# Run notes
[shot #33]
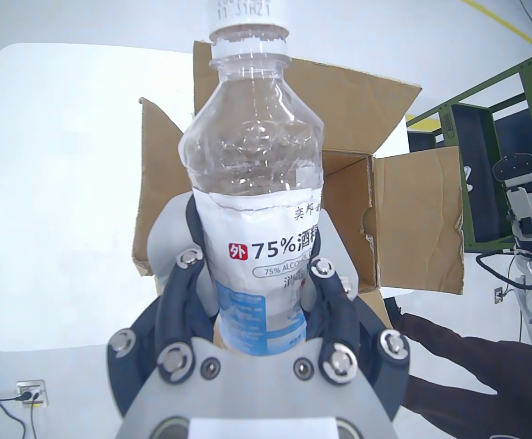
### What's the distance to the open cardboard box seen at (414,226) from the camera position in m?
0.356

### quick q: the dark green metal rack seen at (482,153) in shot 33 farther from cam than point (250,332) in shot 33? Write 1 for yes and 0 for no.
1

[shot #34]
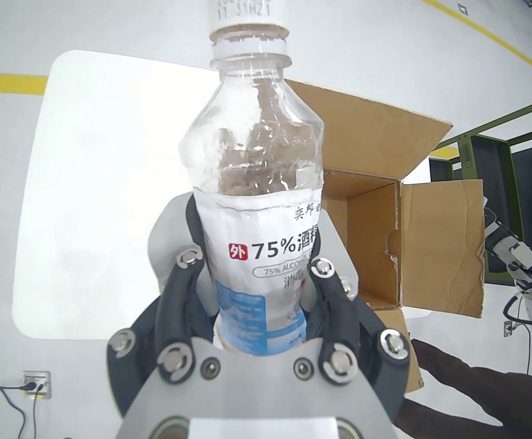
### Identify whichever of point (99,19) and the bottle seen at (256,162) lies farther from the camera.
point (99,19)

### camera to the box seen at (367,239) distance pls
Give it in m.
0.480

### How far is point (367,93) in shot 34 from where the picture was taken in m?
1.415

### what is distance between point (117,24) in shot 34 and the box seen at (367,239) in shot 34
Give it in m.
1.541

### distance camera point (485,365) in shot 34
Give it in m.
1.443

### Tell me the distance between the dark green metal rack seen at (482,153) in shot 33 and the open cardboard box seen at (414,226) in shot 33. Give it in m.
1.148

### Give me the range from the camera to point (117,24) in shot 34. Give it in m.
1.010

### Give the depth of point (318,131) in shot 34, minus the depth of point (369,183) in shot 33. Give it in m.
-0.301

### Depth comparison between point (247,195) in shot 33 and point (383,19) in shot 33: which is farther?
point (383,19) in shot 33

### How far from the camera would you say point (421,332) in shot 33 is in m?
1.051

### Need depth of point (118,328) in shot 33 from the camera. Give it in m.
0.395

